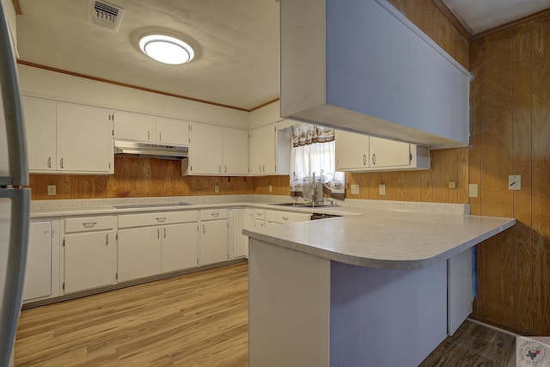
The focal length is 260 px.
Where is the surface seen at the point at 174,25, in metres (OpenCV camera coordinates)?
(-0.82, -1.29, 2.13)

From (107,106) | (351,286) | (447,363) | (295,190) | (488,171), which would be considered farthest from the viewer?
(295,190)

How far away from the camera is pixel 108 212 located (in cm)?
291

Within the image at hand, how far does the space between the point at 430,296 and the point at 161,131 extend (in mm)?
3468

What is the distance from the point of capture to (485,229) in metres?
1.62

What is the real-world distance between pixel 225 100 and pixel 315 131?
1473 mm

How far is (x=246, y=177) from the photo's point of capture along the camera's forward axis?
4.80m

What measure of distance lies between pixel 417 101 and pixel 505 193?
1261 millimetres

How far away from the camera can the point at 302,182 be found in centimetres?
388

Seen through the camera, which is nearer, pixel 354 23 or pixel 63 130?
pixel 354 23

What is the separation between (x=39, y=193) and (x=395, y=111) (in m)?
3.69

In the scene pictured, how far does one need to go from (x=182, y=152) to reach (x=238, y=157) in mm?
928

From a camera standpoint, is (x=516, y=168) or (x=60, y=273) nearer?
(x=516, y=168)

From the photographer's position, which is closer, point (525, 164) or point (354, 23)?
point (354, 23)

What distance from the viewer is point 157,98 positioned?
355 centimetres

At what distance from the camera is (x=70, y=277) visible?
8.84 ft

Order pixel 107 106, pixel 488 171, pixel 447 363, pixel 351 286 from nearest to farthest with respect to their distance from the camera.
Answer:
pixel 351 286 → pixel 447 363 → pixel 488 171 → pixel 107 106

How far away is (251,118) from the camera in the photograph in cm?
445

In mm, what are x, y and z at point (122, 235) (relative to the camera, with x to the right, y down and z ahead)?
(-1749, 591, 3004)

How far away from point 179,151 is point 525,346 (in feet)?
12.9

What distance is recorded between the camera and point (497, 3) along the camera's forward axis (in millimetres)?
1866

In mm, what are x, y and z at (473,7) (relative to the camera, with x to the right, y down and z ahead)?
(1460, -1293, 1922)

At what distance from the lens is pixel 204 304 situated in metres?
2.59
